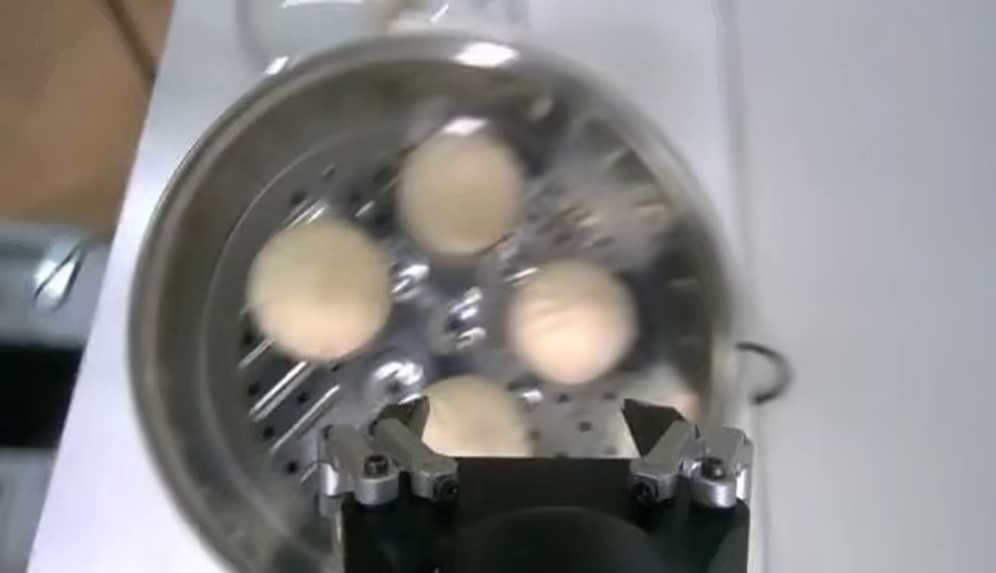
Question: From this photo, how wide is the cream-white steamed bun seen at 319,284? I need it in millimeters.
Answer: ~74 millimeters

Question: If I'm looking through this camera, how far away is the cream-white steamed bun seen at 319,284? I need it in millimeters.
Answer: ~264 millimeters

